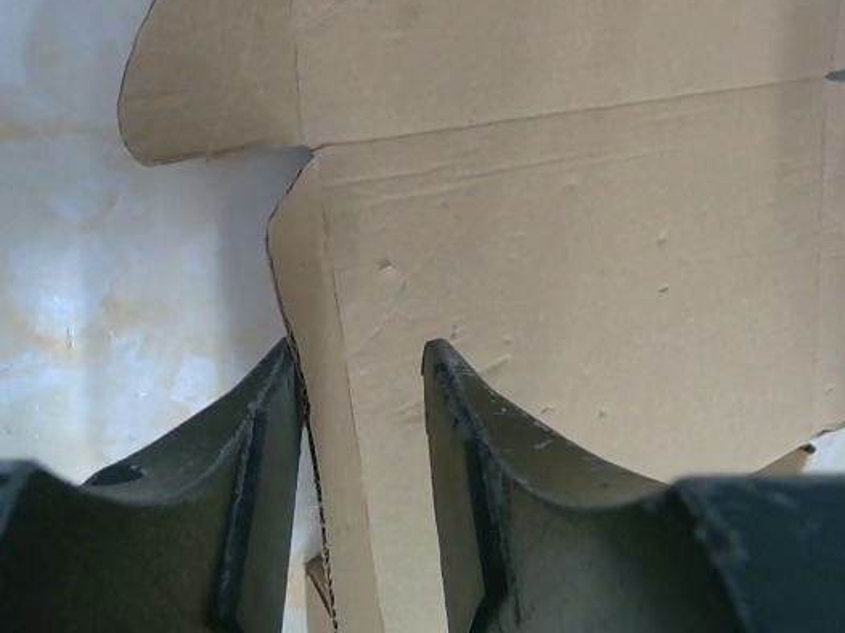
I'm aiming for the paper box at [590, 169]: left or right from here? Pretty sure it's right.
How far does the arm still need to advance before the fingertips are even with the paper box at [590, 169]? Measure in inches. Around 3.6 inches forward.
